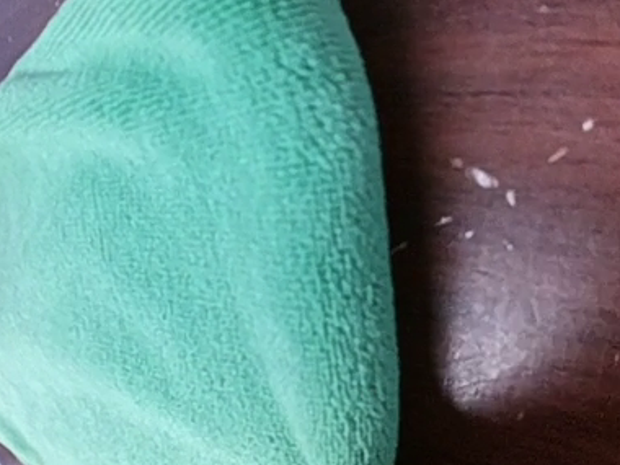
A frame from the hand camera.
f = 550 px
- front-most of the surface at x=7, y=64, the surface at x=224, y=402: The surface at x=224, y=402.
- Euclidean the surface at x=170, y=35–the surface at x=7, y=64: 0.14 m.
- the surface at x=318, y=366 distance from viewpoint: 0.08 m.
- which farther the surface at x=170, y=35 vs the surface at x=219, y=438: The surface at x=219, y=438.
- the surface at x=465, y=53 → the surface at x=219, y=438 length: 0.09 m.
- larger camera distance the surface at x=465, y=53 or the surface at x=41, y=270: The surface at x=41, y=270.
